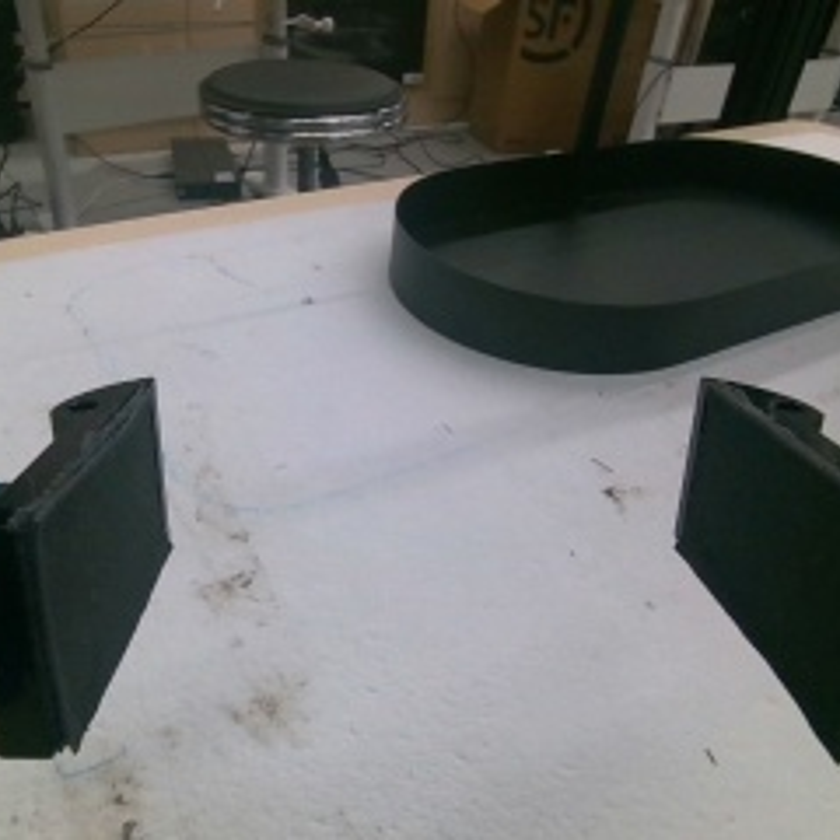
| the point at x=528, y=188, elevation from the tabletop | 2.0 cm |
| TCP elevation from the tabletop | 8.5 cm |
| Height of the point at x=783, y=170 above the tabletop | 2.7 cm |
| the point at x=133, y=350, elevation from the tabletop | 0.0 cm |
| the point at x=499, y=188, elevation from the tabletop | 2.2 cm |
